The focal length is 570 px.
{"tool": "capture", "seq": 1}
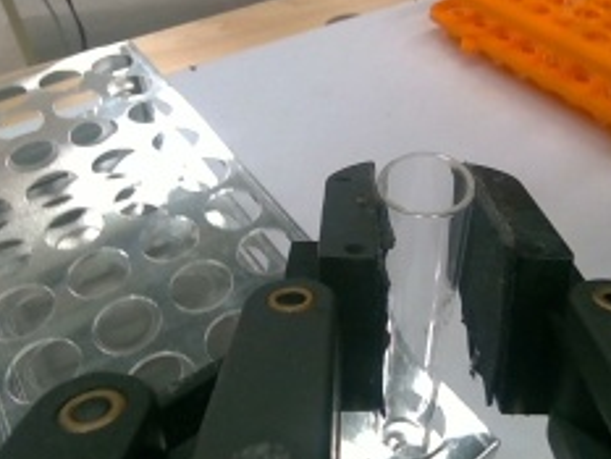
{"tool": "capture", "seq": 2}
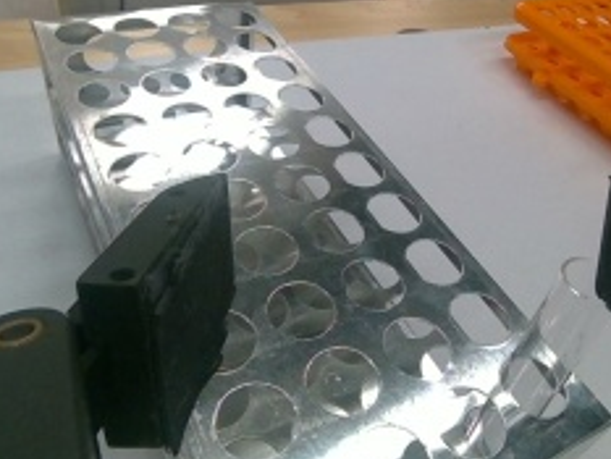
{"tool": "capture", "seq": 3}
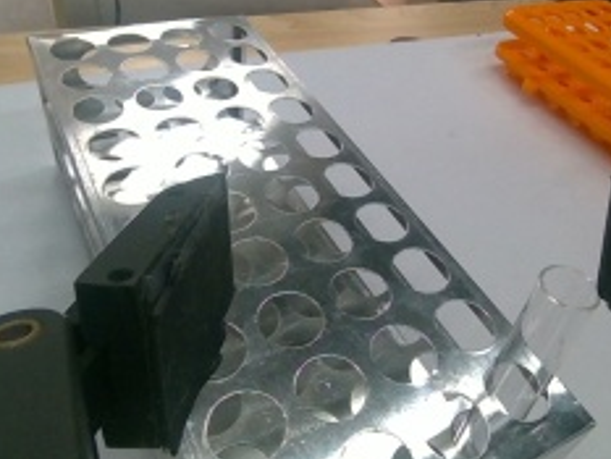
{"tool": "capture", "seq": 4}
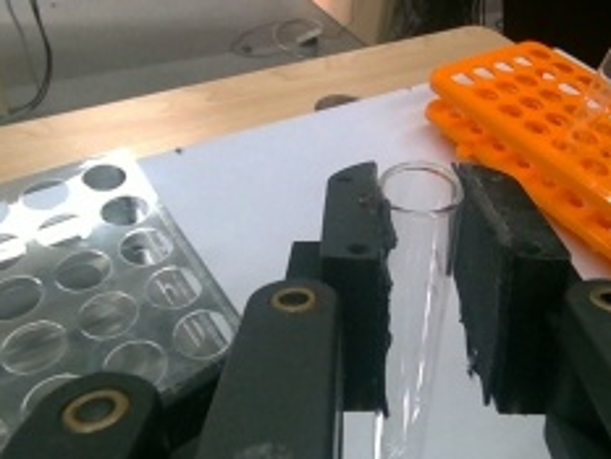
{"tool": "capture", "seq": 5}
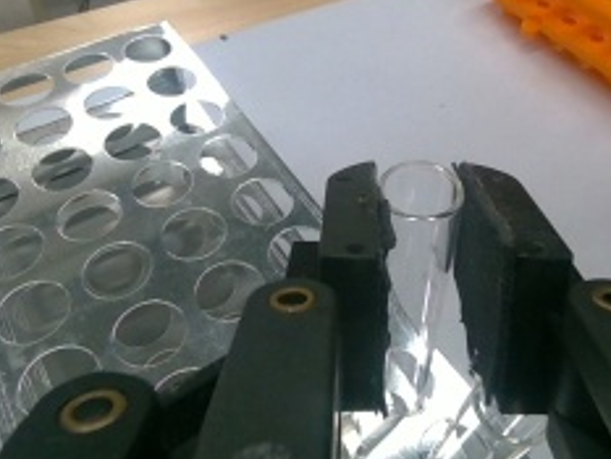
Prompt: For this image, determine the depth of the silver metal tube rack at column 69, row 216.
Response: It's about 0.180 m away.

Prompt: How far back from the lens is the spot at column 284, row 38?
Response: It's about 0.358 m away.

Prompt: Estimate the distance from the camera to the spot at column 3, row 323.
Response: Maybe 0.159 m.

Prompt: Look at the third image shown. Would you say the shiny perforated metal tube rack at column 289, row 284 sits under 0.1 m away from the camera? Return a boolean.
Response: false

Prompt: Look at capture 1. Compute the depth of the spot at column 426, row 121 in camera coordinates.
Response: It's roughly 0.349 m from the lens.

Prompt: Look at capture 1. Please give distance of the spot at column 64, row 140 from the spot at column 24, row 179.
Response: 0.023 m or so.

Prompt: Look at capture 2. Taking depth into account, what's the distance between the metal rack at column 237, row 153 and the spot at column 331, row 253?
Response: Best guess: 0.054 m.

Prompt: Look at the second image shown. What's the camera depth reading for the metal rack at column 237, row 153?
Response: 0.201 m from the camera.

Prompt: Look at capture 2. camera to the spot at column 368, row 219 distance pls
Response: Somewhere near 0.187 m.

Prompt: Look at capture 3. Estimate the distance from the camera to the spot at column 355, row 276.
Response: About 0.177 m.

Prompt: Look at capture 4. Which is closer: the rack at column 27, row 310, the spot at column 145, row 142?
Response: Closer: the rack at column 27, row 310

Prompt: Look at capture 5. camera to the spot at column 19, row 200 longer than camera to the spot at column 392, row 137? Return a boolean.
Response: false

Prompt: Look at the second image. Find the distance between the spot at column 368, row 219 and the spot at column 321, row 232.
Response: About 0.018 m.

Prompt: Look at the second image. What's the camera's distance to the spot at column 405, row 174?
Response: I'd say 0.324 m.

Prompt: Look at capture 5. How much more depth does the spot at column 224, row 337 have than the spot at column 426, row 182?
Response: The spot at column 224, row 337 is 0.047 m farther back.

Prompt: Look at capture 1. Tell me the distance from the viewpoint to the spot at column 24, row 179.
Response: Close to 0.216 m.

